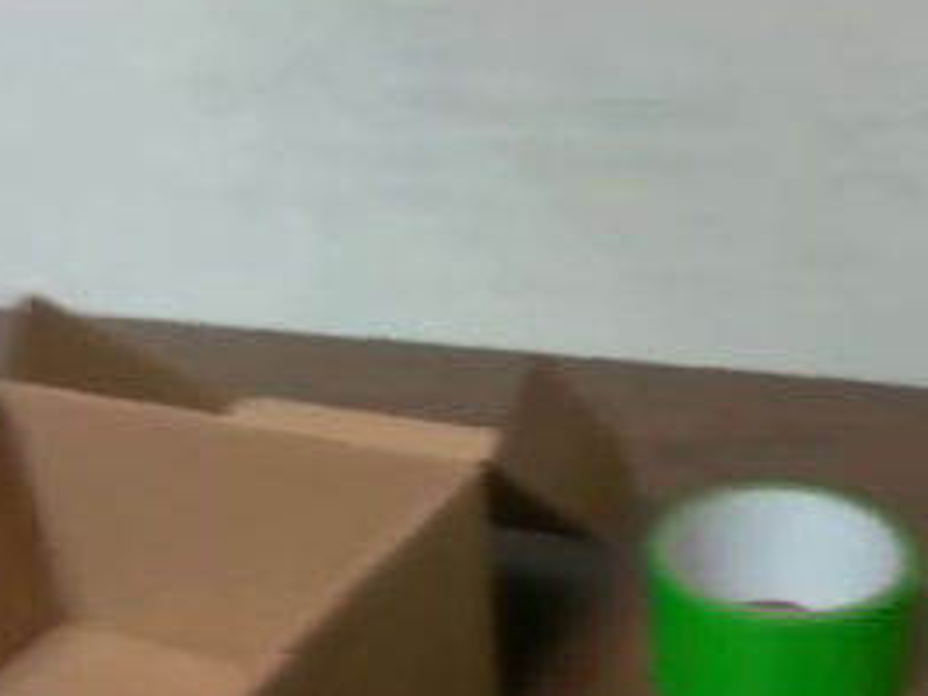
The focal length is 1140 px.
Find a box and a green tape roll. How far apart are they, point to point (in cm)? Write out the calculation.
Box: at (96, 620), depth ≈ 42.3 cm
Green tape roll: at (782, 564), depth ≈ 41.9 cm
Difference across the image ≈ 25.6 cm
Depth difference = 42.3 − 41.9 = 0.4 cm
Total distance = √(difference across the image² + depth difference²) = √(25.6² + 0.4²) = 25.6 cm
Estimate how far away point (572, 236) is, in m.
0.620
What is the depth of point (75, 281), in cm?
73.7
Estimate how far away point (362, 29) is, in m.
0.601
